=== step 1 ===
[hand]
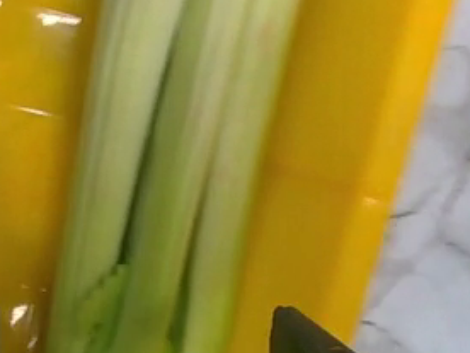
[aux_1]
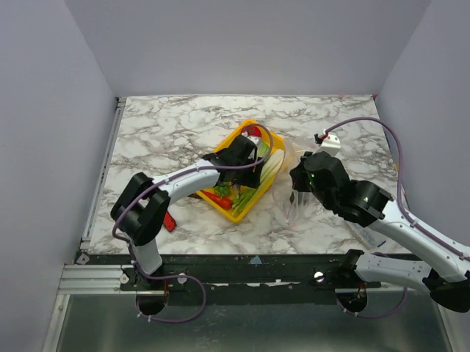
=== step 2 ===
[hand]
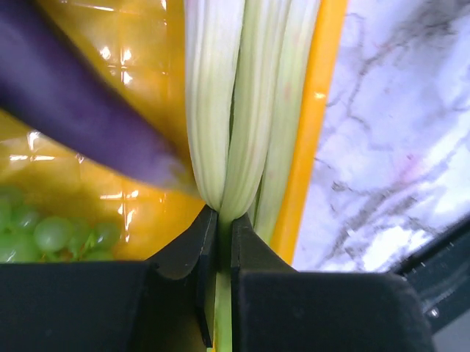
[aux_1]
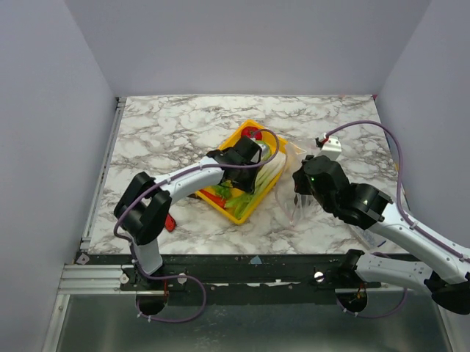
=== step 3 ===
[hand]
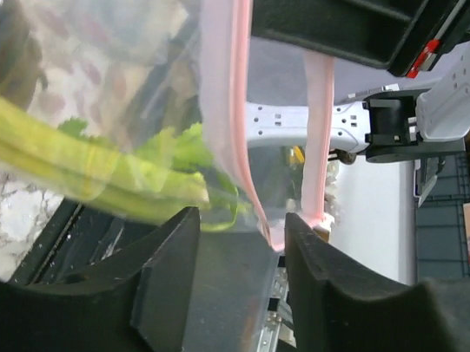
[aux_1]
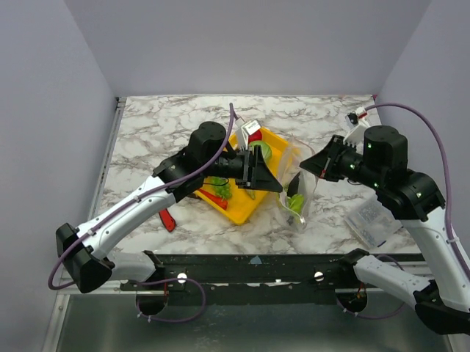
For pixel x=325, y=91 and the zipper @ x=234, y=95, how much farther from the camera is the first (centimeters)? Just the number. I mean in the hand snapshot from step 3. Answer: 5.4
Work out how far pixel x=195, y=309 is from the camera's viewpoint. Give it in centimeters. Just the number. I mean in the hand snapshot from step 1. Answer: 18.8
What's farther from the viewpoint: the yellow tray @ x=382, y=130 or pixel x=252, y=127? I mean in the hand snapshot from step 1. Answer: pixel x=252, y=127
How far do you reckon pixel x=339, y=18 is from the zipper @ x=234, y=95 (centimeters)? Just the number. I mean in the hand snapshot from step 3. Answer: 6.5
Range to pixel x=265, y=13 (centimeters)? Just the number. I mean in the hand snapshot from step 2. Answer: 10.1
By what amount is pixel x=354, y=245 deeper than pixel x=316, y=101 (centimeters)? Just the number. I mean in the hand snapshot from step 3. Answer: 224.5
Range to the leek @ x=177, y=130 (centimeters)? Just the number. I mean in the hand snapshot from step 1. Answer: 17.8
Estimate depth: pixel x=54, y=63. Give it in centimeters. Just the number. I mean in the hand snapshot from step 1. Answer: 19.0
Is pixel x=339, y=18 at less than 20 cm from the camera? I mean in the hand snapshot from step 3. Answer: yes
